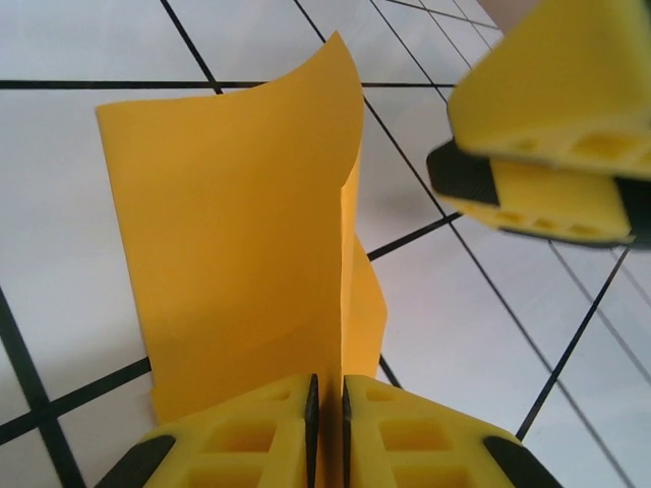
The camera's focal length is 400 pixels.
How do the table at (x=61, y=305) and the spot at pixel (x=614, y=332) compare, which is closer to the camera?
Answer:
Between the table at (x=61, y=305) and the spot at pixel (x=614, y=332), the one that comes first in depth is the table at (x=61, y=305).
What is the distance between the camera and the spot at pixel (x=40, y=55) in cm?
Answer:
Seen from the camera, the spot at pixel (x=40, y=55) lies at a depth of 13.8 centimeters.
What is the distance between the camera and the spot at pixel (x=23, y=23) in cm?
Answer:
The depth of the spot at pixel (x=23, y=23) is 14.1 centimeters.
